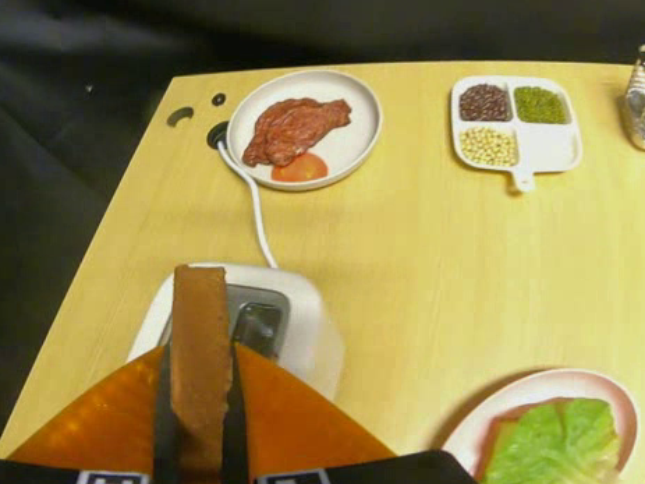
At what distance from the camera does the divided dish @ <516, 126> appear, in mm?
The image puts the divided dish @ <516, 126> at a depth of 508 millimetres.
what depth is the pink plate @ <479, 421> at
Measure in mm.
Seen from the camera, the pink plate @ <479, 421> lies at a depth of 361 millimetres.
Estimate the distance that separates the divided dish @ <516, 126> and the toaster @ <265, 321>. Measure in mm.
Straight-line distance, the divided dish @ <516, 126> to the toaster @ <265, 321>: 410 millimetres.
